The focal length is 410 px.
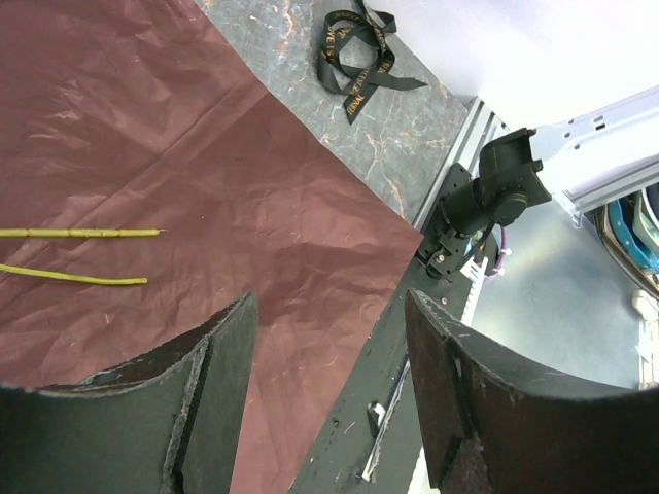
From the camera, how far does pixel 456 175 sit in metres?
0.603

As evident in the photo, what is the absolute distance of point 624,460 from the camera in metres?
0.043

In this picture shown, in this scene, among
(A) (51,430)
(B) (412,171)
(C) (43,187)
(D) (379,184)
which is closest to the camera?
(A) (51,430)

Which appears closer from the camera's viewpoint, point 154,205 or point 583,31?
point 154,205

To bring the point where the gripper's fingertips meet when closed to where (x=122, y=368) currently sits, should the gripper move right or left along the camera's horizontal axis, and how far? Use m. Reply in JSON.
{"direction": "left", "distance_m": 0.042}

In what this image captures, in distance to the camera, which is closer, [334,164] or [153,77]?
[153,77]

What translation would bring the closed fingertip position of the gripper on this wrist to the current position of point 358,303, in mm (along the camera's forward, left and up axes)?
(262, -25, -37)

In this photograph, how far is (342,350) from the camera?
0.385 metres

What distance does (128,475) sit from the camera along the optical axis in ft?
0.201

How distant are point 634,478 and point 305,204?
15.56 inches

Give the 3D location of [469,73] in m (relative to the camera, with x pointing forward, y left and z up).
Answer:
(0.718, -0.239, 0.315)

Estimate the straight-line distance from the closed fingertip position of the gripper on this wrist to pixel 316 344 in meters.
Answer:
0.240

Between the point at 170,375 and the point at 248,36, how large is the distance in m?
0.513

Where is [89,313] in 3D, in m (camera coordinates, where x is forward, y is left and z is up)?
(0.300, 0.185, -0.049)

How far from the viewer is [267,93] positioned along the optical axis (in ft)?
1.416

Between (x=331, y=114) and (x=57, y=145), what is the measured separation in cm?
30.9

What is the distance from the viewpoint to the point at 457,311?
1.670 ft

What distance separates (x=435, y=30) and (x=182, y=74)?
1.571 ft

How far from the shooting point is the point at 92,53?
35.4cm

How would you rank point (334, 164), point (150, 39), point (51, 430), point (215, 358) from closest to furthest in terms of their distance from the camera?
point (51, 430), point (215, 358), point (150, 39), point (334, 164)

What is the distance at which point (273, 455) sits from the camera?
331mm

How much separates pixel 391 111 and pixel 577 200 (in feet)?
1.474

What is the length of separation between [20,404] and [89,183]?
0.348 metres

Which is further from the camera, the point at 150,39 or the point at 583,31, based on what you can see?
the point at 583,31

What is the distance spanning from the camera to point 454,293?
1.696ft

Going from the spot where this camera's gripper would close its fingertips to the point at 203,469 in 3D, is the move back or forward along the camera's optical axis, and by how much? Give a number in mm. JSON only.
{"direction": "back", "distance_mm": 61}

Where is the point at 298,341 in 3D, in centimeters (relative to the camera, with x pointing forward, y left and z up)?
(37.3, 3.5, -8.6)
